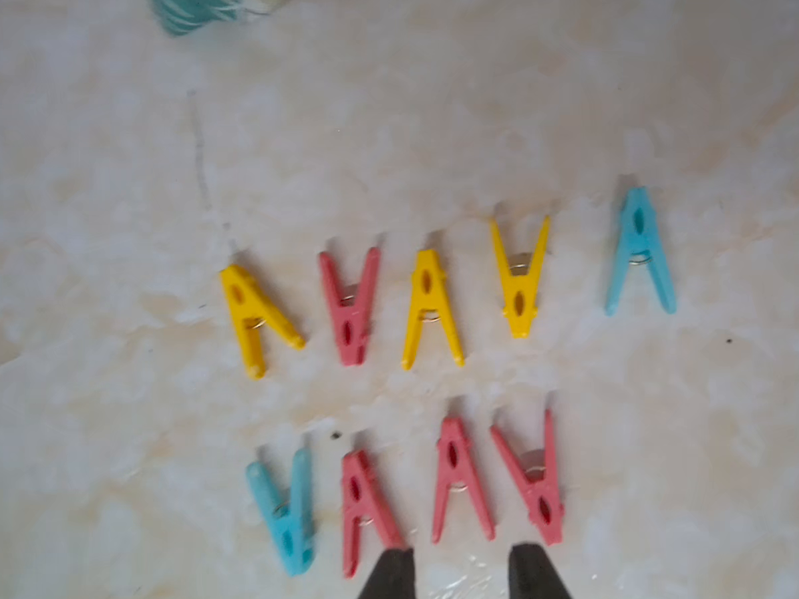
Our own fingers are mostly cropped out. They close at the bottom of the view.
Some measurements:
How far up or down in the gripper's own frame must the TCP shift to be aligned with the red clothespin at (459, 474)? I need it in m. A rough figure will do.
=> 0.06 metres down.
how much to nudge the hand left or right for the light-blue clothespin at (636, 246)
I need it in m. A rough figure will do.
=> 0.08 metres right.
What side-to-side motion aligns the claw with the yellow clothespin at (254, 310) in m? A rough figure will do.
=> 0.10 metres left.
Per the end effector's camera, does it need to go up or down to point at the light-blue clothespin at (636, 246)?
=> Up.
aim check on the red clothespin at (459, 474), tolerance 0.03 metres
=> No.
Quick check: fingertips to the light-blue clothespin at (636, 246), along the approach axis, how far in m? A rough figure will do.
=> 0.14 metres.
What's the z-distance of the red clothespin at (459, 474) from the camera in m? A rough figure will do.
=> 0.21 metres.
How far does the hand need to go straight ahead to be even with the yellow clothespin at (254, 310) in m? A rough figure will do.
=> 0.15 metres.
